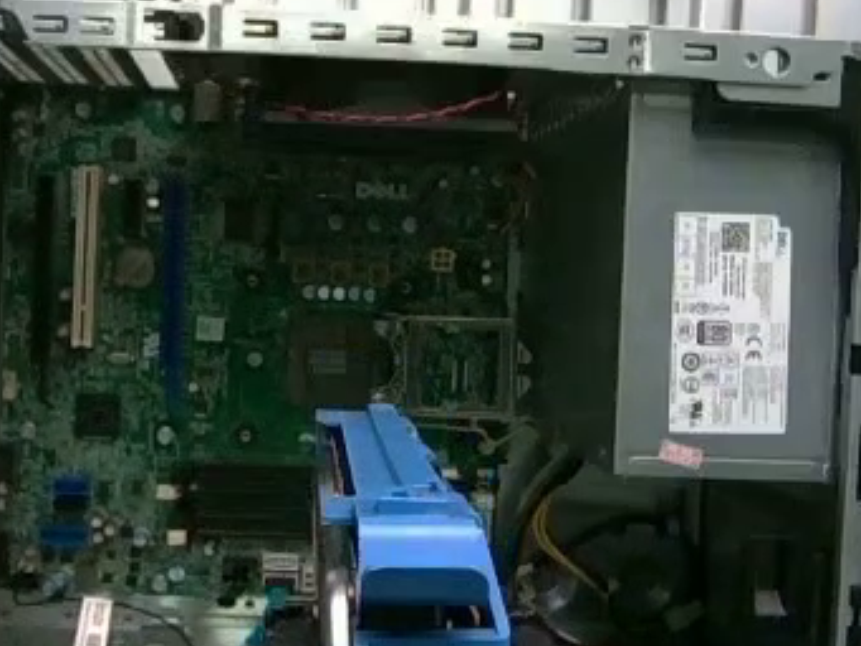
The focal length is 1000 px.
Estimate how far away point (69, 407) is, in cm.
48.2
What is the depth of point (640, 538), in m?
0.504
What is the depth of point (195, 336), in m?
0.485
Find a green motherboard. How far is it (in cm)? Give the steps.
Position in the image: (228, 276)
Edges: (4, 339), (516, 355)
Apparent size = sqrt((516 - 4)^2 + (355 - 339)^2) = 512 px
Physical size ≈ 24.6 cm
Distance = focal length * physical size / apparent size = 1000 * 24.6 / 512 = 48.0 cm
